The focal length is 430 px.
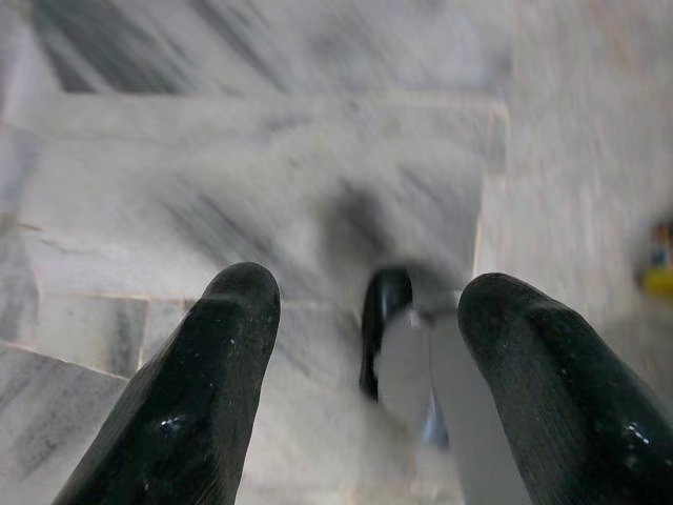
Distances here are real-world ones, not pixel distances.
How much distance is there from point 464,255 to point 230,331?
0.594 metres

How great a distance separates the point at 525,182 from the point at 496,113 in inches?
4.41

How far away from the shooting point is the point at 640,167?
62.7cm

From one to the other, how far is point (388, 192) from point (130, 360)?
460 mm

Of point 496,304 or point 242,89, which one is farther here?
point 242,89

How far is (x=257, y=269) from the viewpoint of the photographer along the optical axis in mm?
97

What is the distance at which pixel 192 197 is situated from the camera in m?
0.644

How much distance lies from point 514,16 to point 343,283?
480 millimetres

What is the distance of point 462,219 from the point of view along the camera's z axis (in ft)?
2.068

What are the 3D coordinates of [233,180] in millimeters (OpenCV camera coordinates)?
(-159, -106, 642)

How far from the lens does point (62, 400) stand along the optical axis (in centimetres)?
64.1

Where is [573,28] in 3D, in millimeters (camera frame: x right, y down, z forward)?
(352, -335, 641)

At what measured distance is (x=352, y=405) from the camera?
62.3 centimetres

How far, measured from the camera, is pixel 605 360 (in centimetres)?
6.3

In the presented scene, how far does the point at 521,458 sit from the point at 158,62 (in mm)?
735

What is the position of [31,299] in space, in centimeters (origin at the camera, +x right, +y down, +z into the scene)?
(-47.5, 7.4, 65.4)

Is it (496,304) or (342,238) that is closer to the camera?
(496,304)

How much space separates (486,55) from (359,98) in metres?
0.203

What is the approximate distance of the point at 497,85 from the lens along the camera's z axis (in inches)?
25.14

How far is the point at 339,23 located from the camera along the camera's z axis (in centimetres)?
64.7
